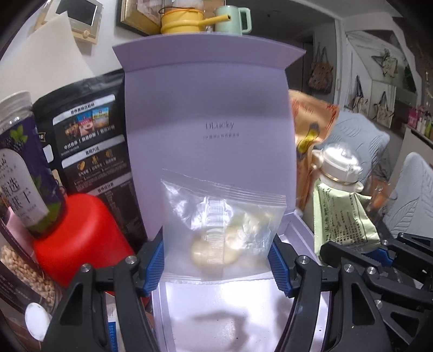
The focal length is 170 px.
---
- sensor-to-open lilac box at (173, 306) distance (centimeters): 17.3
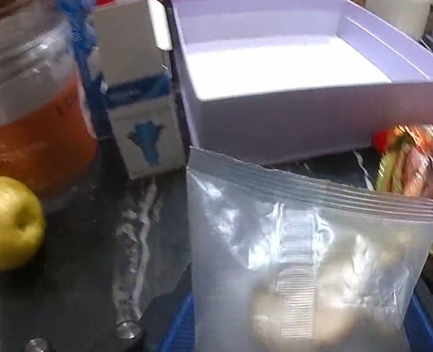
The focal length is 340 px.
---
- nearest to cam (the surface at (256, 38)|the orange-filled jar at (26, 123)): orange-filled jar at (26, 123)
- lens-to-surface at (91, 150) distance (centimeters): 22.2
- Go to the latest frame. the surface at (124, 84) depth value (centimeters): 18.1
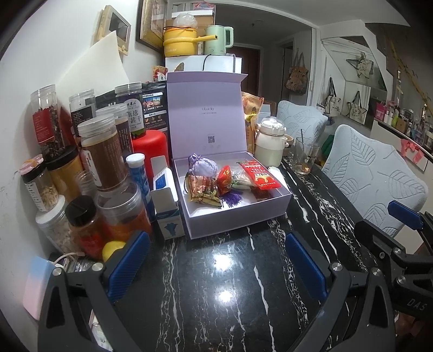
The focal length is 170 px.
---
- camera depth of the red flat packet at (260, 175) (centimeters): 38.0
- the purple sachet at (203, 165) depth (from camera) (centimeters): 39.8
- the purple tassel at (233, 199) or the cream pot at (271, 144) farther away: cream pot
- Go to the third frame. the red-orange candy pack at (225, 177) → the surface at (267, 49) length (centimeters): 394.3
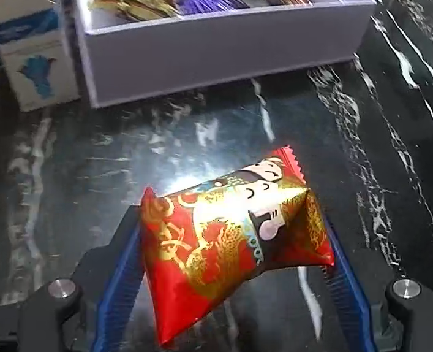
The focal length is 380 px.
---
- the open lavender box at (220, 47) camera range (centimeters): 23.6
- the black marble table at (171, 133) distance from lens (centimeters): 23.6
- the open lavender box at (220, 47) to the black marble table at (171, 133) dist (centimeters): 6.5
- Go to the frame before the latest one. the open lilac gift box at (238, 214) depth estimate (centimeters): 30.4
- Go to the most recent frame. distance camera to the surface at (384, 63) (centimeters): 30.6
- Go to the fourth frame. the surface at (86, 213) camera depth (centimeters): 19.8
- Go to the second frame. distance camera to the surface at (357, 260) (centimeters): 9.0
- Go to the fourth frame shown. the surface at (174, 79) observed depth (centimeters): 24.6
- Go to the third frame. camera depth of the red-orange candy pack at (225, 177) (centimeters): 37.7
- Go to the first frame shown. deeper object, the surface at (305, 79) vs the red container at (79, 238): surface at (305, 79)
